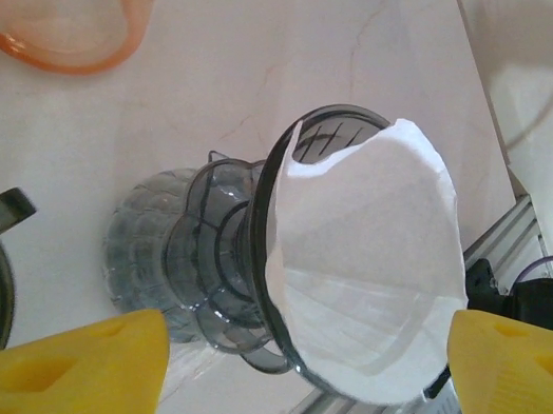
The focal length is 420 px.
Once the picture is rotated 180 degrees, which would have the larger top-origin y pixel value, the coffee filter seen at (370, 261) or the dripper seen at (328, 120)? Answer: the dripper
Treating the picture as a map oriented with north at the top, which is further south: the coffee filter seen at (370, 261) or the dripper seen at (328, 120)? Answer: the coffee filter
